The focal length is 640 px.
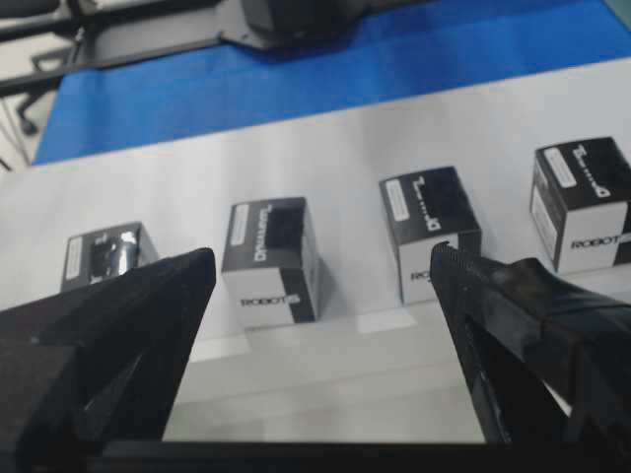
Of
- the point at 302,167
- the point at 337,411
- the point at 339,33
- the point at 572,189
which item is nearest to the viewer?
the point at 572,189

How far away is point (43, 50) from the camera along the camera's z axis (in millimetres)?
2422

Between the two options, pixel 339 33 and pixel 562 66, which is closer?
pixel 562 66

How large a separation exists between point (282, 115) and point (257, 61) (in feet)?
0.412

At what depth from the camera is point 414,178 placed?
1.271 ft

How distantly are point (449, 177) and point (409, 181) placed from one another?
0.023 m

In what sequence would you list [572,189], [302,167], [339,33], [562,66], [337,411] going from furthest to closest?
[339,33]
[562,66]
[302,167]
[337,411]
[572,189]

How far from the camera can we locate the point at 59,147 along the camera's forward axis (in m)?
0.719

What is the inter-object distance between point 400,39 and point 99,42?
424mm

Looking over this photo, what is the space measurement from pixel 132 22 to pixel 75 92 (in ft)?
0.597

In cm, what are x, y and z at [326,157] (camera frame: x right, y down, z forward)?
(1.2, -7.0, 50.6)

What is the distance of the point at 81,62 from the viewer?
0.849 m

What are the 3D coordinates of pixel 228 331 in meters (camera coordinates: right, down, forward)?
(-0.052, 0.054, 0.400)

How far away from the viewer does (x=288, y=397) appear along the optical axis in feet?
1.405

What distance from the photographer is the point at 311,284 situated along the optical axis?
1.246ft

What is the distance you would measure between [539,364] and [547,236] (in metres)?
0.310

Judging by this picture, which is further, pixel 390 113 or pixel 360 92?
pixel 360 92

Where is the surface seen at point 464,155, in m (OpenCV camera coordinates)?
(0.115, -0.068, 0.481)

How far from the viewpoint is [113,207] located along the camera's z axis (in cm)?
50.5

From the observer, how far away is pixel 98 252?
0.388 metres

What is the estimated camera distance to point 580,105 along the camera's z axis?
498mm

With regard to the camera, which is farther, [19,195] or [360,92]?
[360,92]

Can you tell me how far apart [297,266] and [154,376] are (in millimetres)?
226
